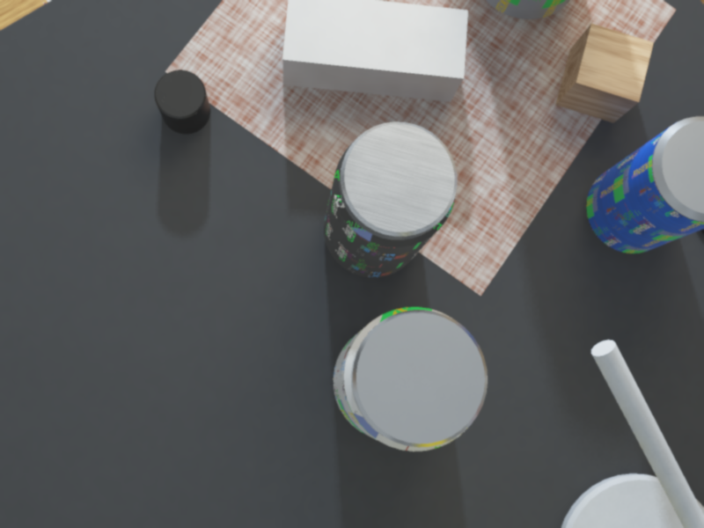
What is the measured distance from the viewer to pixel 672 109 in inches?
25.27

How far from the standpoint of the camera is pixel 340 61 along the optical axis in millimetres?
577

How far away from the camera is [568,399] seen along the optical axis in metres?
0.602

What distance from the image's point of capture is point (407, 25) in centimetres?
58.4

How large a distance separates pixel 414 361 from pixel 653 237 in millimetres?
207

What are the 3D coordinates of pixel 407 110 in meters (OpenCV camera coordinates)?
(0.041, -0.114, 0.625)

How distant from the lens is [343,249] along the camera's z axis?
540mm

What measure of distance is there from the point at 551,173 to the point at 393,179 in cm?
21.0

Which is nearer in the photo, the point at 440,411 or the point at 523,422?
the point at 440,411

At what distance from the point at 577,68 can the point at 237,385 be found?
328mm

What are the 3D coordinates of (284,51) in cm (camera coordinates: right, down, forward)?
(-4.6, -14.5, 57.5)

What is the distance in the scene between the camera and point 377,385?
456 mm

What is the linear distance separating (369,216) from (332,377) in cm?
17.4

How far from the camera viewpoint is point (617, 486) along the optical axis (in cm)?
58.1

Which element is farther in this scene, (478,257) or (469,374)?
(478,257)

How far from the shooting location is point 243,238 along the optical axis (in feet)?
1.972
